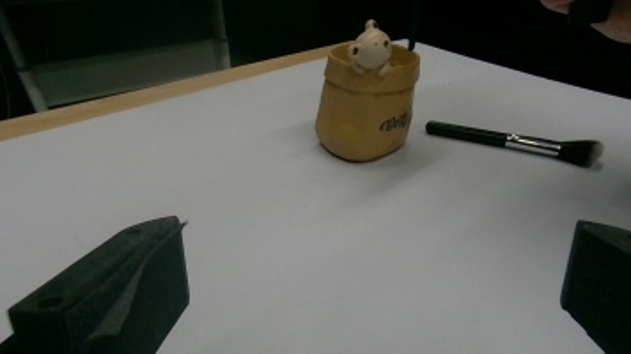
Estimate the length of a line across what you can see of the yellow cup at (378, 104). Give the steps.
True span ≈ 7.4 cm
Opposite edges: (322, 94), (411, 110)
Span in pixels = √((411 - 322)² + (110 - 94)²) = 90 px
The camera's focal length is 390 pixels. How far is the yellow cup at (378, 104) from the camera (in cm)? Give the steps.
Distance from the camera = focal length × true span / span in pixels = 390 × 7.4 / 90 = 32.1 cm
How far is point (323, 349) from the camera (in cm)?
18.4
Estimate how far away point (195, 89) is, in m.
0.48
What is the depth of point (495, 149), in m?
0.35
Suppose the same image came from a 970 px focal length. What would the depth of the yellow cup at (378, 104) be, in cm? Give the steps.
Distance from the camera = focal length × true span / span in pixels = 970 × 7.4 / 90 = 79.8 cm
